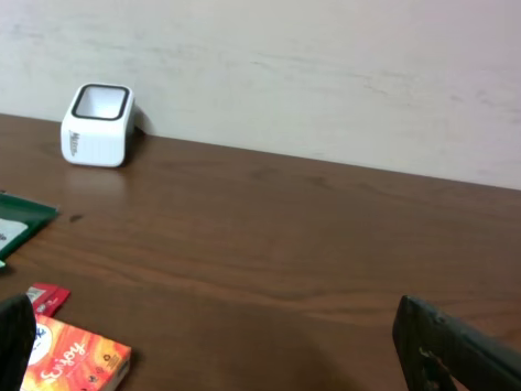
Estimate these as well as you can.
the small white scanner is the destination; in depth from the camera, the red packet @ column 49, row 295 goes farther
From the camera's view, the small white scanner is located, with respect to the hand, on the left.
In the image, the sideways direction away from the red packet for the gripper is right.
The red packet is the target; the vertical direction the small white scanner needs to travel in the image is down.
